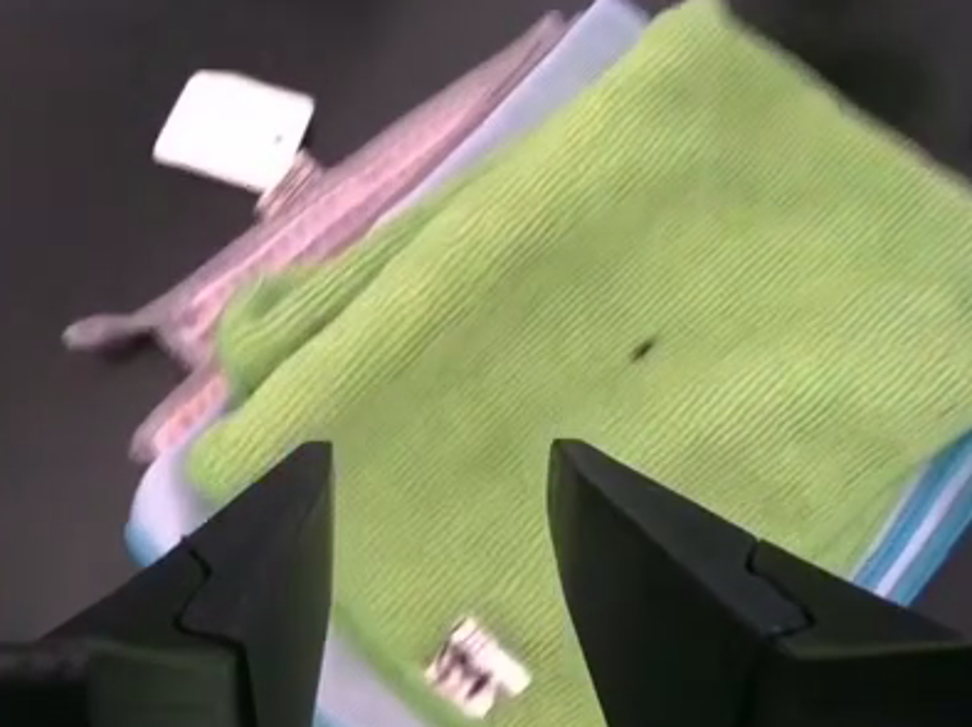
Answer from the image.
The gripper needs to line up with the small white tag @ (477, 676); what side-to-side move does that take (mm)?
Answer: 15 millimetres to the right
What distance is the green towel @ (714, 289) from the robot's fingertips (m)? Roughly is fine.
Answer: 0.14 metres
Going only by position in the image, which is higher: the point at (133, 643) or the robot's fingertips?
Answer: the robot's fingertips
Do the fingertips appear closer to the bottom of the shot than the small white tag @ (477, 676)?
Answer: no
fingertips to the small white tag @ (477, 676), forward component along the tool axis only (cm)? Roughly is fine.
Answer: 6 centimetres
